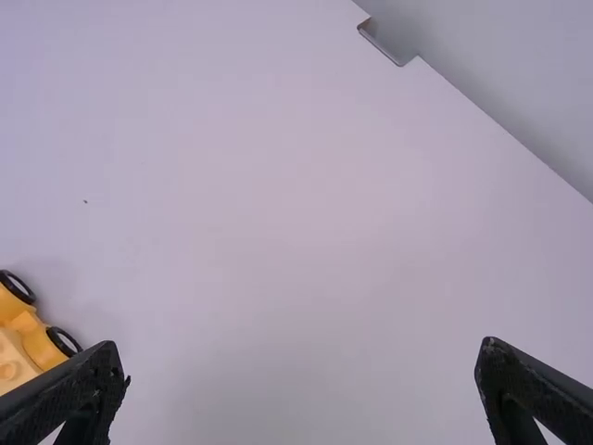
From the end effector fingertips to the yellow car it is 18 centimeters.
